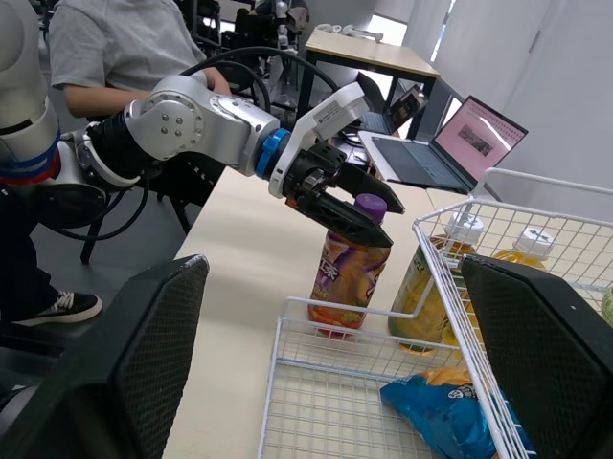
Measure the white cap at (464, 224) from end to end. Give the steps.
Physical size ≈ 2.3 cm
Edge pixels: (459, 241), (468, 214)
Apparent size = √((468 - 459)² + (241 - 214)²) = 28 px
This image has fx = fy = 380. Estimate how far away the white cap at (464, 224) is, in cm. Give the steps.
Distance from the camera = focal length × physical size / apparent size = 380 × 2.3 / 28 = 31.2 cm
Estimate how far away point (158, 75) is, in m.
1.03
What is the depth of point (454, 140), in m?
1.20
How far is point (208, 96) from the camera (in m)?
0.34
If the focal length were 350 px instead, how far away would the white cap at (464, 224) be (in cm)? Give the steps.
Distance from the camera = focal length × physical size / apparent size = 350 × 2.3 / 28 = 28.7 cm
